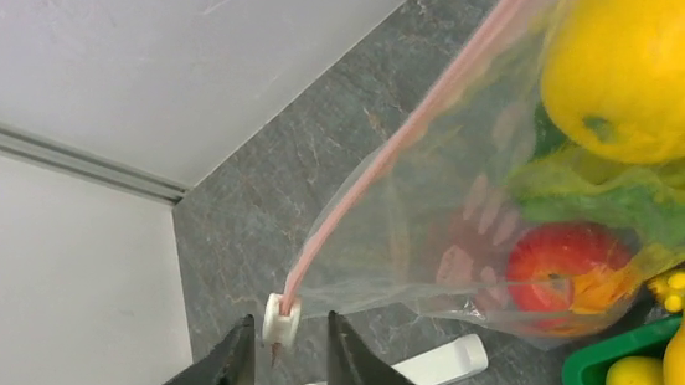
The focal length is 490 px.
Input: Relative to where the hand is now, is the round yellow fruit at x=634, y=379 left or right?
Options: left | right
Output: right
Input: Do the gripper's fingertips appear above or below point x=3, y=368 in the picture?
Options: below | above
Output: above
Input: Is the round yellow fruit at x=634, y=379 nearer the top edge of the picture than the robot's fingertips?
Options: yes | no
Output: no
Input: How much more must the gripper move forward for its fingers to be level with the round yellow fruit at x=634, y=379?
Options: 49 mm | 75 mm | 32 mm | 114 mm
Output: 49 mm
